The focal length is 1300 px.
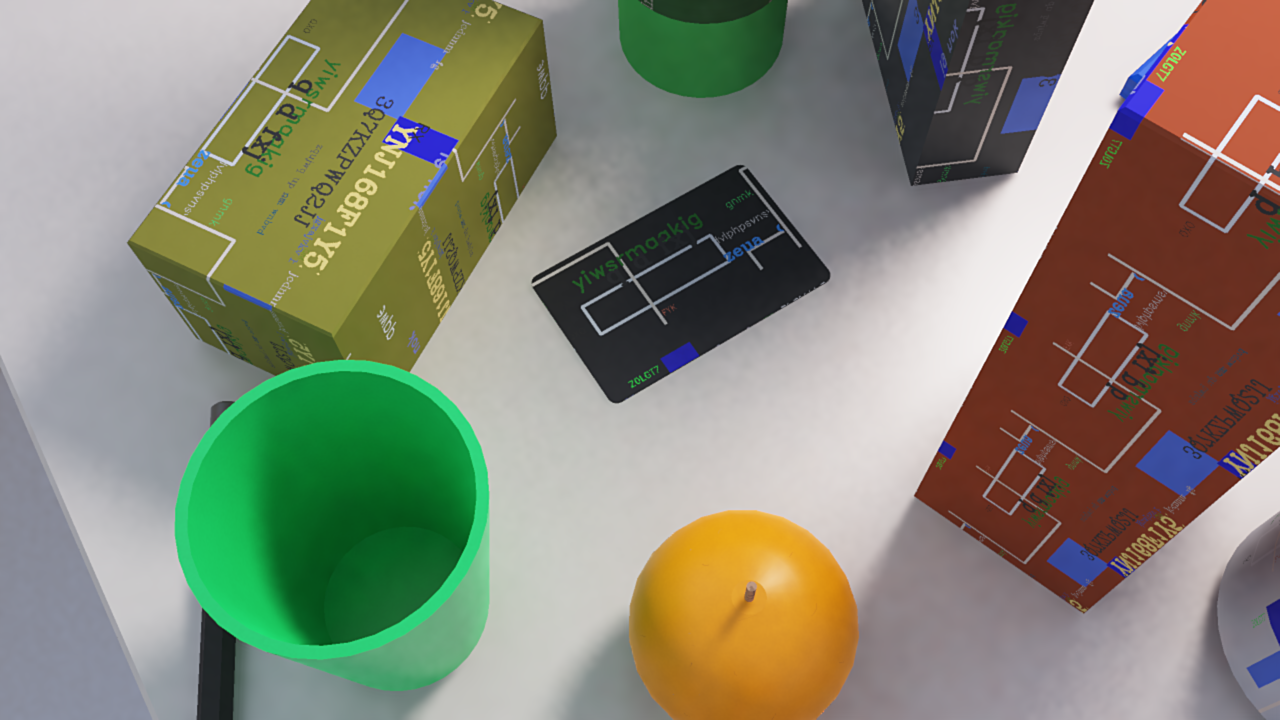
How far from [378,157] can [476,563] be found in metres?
0.135

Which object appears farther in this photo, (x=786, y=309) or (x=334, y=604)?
(x=786, y=309)

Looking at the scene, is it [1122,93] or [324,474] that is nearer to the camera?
[324,474]

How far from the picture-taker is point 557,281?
1.415ft

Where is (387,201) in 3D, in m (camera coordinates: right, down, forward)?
(-0.072, -0.045, 0.372)

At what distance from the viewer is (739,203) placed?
44.3cm

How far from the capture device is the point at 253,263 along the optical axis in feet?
1.195

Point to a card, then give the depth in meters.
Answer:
(679, 282), 0.431 meters

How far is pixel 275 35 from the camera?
0.478 metres

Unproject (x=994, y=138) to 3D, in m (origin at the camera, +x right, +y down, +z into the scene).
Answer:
(0.116, -0.072, 0.425)

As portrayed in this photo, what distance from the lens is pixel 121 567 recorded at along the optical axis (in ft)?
1.288

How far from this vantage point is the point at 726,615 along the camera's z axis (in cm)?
32.7

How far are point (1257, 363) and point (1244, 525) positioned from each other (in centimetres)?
16.9

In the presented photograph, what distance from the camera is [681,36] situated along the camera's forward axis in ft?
1.426

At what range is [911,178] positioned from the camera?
1.454 ft

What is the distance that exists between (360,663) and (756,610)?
0.319ft

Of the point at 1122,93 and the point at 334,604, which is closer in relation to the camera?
the point at 334,604

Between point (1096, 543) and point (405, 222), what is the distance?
20.8cm
